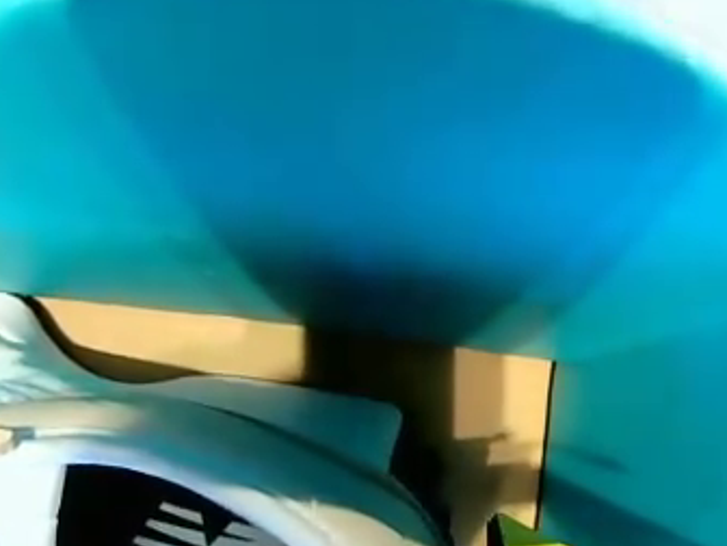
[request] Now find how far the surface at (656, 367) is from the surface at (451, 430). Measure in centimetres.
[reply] around 7.7 centimetres
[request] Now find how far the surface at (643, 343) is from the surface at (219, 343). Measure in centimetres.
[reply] around 13.5 centimetres
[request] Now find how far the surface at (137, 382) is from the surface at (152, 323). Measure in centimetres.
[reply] around 2.2 centimetres
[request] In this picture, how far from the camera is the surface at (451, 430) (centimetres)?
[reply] around 15.1 centimetres
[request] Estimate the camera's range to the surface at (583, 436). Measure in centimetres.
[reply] around 12.6 centimetres
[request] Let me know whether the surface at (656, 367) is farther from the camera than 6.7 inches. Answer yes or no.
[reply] no
